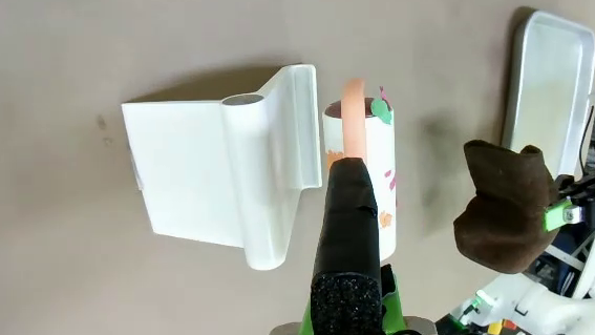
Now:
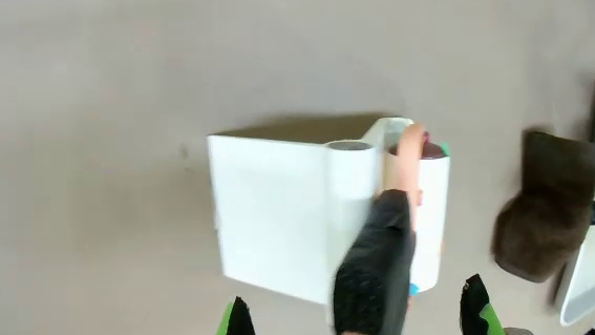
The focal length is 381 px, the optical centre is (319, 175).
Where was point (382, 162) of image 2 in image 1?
[277, 111]
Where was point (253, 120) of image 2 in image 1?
[160, 83]
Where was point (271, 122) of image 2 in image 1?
[177, 83]
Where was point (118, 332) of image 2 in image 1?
[68, 302]
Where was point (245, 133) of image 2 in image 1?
[153, 98]
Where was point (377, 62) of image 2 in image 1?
[275, 14]
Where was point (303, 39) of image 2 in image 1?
[201, 1]
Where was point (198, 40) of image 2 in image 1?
[101, 16]
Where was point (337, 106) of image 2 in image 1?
[239, 60]
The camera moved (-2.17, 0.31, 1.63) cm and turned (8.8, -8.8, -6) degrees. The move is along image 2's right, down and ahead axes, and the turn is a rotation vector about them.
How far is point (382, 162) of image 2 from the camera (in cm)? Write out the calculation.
Match in image 1: (277, 111)
Lens distortion: small
With the camera's turn undone = (277, 111) rotated by (-8.8, 8.8, 6) degrees = (340, 169)
Disparity in x = 340 − 382 = -42 px
Pixels from centre = 340 − 319 = 21 px
Depth = (focal length × move right − pixels from centre × move ahead) ÷ disparity = (381 × (-2.17) − 21 × 1.63) ÷ (-42) = (-826.77 − 34.23) ÷ (-42) = -861 ÷ (-42) = 20.5 cm
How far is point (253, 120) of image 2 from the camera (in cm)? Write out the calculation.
Match in image 1: (160, 83)
Lens distortion: too large to triangulate
Estimated depth ≈ 24.5 cm
